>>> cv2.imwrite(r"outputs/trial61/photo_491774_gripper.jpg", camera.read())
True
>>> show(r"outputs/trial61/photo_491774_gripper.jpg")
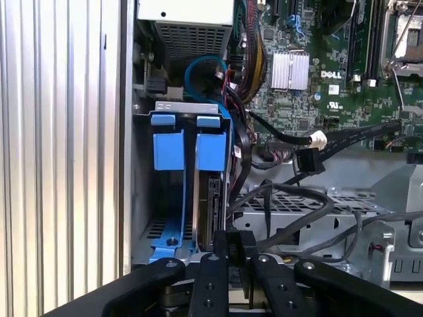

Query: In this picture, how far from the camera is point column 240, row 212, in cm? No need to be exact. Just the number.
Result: 25
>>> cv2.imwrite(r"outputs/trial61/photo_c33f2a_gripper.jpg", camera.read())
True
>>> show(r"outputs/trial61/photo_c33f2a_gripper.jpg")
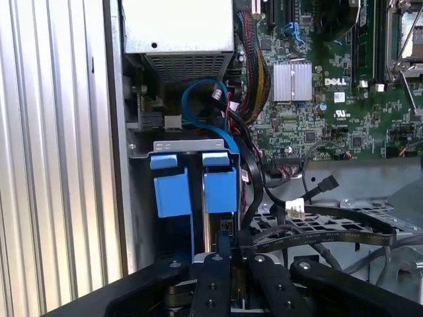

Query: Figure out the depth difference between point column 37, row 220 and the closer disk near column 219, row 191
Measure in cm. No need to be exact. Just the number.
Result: 15
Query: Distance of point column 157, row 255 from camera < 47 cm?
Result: Yes
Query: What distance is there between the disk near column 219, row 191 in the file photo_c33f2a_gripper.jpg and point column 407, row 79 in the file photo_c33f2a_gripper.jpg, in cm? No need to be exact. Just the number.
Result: 29
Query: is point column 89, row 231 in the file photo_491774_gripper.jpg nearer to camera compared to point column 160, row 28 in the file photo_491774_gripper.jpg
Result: No
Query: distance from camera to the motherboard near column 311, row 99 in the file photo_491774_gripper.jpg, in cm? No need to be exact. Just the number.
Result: 32
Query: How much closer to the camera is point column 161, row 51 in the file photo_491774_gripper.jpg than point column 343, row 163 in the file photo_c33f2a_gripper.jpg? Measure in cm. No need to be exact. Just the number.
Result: 12
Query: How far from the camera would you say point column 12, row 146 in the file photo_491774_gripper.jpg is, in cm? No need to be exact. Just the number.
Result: 33
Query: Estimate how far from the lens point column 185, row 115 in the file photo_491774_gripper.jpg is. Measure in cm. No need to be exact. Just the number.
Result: 19
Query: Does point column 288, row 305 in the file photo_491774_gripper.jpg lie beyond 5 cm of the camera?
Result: Yes
